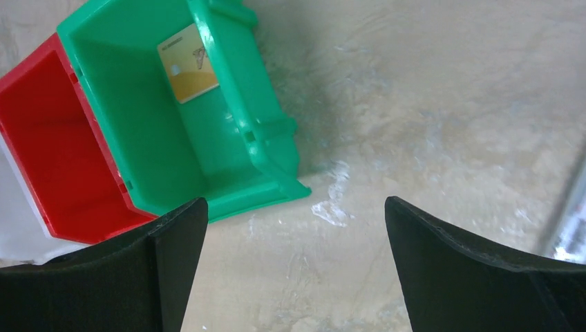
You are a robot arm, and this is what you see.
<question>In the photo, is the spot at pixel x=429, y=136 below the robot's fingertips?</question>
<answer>No.</answer>
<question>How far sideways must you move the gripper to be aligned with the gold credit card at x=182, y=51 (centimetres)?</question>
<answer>10.2cm to the left or so.</answer>
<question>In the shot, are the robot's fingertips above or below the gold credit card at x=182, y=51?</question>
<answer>In the shot, the robot's fingertips are below the gold credit card at x=182, y=51.</answer>
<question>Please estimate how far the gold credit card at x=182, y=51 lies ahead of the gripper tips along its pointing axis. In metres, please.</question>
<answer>0.168m along the approach axis.</answer>
